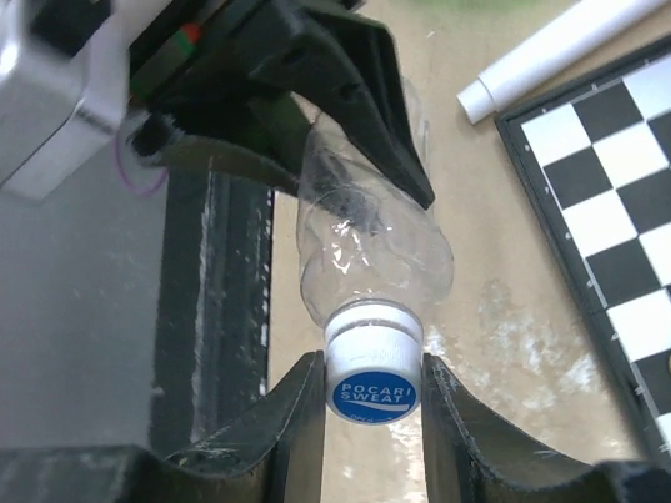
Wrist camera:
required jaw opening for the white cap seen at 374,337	0.03 m
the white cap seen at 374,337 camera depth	0.14 m
